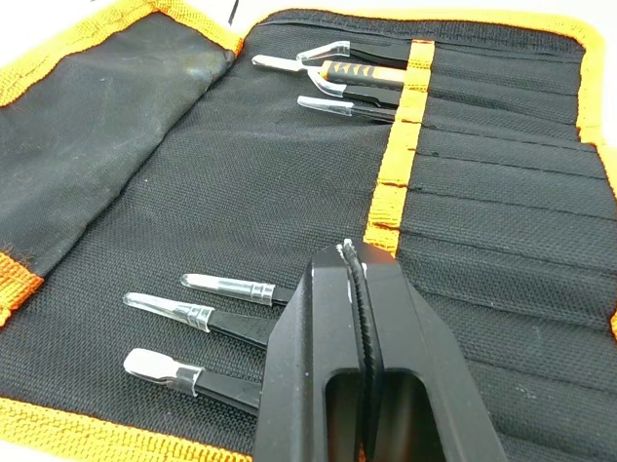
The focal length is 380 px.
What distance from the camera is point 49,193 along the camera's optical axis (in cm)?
12.9

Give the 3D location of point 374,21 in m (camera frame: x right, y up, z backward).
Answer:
(0.032, 0.102, -0.185)

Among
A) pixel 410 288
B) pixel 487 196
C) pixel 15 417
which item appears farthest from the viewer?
pixel 487 196

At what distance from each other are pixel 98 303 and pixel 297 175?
0.08 metres

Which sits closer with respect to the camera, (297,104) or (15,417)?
(15,417)

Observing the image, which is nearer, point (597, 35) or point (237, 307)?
point (237, 307)

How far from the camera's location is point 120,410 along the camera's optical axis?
9.7cm

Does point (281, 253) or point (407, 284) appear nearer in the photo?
point (407, 284)

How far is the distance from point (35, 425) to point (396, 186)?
12.3 cm

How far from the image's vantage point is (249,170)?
14.3 centimetres

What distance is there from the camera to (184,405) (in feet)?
0.32

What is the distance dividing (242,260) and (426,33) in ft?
0.46

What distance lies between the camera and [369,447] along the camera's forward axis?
64mm

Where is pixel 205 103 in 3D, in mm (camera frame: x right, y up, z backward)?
(-47, 58, -172)

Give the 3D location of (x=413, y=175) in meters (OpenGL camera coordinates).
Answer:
(0.037, 0.019, -0.134)

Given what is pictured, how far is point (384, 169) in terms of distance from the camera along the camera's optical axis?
137 mm

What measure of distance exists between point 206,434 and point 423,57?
0.553 ft

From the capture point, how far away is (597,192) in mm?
124

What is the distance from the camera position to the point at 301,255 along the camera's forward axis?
0.399ft

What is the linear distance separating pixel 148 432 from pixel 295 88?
14.5 centimetres

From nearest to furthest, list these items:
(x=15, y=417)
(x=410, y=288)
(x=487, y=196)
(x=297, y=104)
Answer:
(x=410, y=288)
(x=15, y=417)
(x=487, y=196)
(x=297, y=104)

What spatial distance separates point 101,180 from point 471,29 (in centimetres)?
17.5

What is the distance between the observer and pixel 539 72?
0.532 feet
